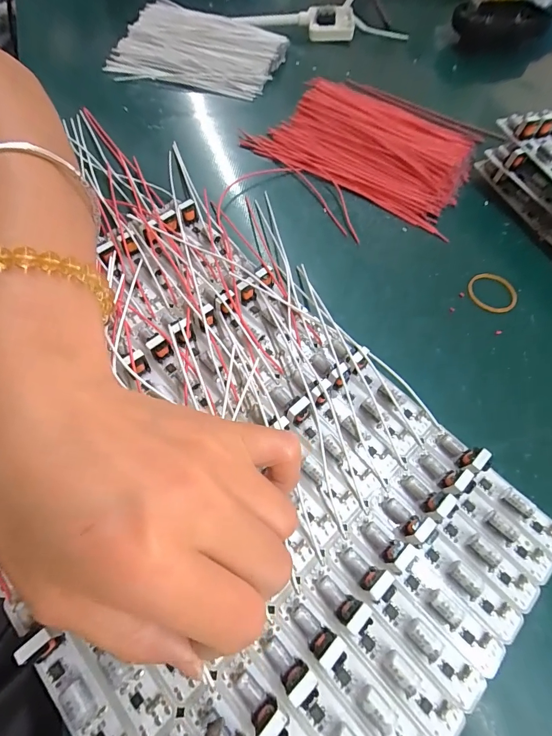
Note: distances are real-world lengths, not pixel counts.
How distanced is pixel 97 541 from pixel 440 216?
0.30 meters

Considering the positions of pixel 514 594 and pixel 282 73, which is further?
pixel 282 73

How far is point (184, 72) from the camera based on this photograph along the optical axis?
0.36m

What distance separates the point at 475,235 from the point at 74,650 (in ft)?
1.09

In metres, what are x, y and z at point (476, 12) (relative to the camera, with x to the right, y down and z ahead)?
(0.229, -0.406, 0.420)

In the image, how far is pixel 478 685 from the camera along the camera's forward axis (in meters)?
0.14

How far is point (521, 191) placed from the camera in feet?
0.91

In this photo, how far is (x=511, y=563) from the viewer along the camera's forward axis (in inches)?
6.47

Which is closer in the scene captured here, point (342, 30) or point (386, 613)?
point (386, 613)

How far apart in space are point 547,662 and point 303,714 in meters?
0.10

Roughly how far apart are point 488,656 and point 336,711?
65 mm

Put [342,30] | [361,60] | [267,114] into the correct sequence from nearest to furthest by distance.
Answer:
[267,114], [342,30], [361,60]

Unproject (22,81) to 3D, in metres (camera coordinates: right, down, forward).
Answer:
(-0.143, -0.162, 0.208)

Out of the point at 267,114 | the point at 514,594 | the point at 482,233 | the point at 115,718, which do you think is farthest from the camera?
the point at 267,114

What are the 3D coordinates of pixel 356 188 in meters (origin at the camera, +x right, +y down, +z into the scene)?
(0.063, -0.141, 0.288)

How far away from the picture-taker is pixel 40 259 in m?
0.14

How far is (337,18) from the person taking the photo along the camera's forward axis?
16.16 inches

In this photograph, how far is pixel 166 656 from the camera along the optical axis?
0.12m

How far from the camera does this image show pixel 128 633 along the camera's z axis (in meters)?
0.12

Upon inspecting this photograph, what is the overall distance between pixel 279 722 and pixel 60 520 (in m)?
0.10

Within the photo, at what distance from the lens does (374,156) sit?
0.30 m

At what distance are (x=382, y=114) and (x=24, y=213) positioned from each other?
0.960ft

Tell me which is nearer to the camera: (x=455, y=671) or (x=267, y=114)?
(x=455, y=671)
